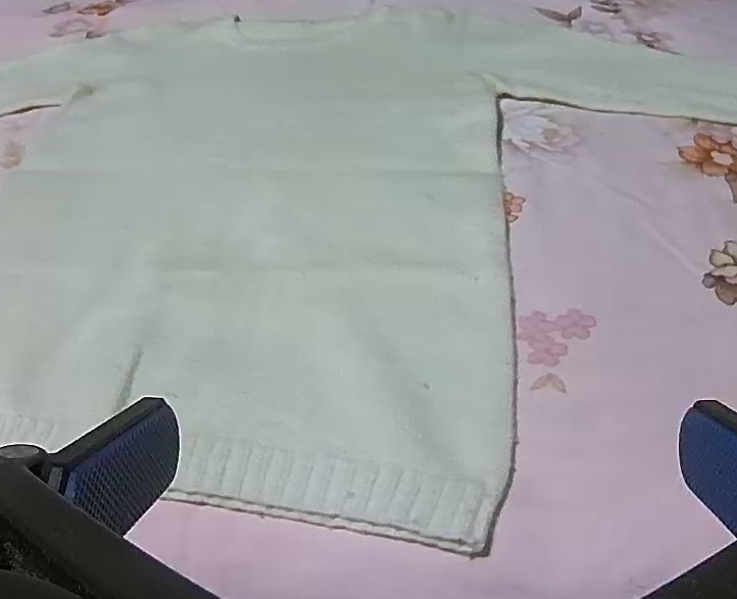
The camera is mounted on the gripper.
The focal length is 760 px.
Compute the depth of the spot at [541, 547] in camera coordinates. Give it in cm. Answer: around 28 cm
From the camera's point of view, how much farther is the spot at [653, 89] than the spot at [468, 414] (cm)? Answer: around 23 cm
Depth ordering question: the spot at [474, 133] in front of the spot at [579, 281] relative to the camera? (Y/N) Answer: N
Please determine how far apart the spot at [18, 65] and the spot at [339, 217] are. Give it in cm. Answer: around 45 cm
By how much does the camera's distance to the spot at [18, 65] exceed its distance to the spot at [339, 217] (cm)? Answer: around 23 cm
